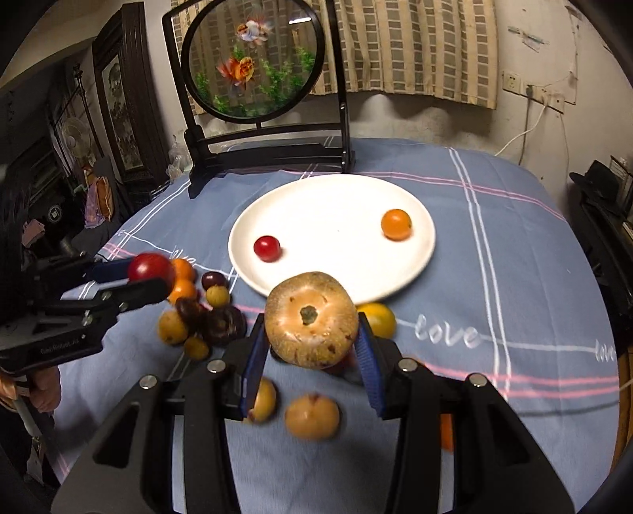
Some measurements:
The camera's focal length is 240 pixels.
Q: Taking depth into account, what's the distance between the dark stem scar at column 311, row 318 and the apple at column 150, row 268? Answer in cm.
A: around 12.3 cm
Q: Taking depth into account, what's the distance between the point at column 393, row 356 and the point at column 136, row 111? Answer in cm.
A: around 170.8 cm
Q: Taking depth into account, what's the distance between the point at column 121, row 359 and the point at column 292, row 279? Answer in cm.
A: around 27.9 cm
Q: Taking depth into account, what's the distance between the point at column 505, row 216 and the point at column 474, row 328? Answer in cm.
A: around 21.4 cm
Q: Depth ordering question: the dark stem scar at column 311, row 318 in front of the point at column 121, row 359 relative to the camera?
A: yes
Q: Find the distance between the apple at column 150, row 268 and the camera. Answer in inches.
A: around 5.7 in
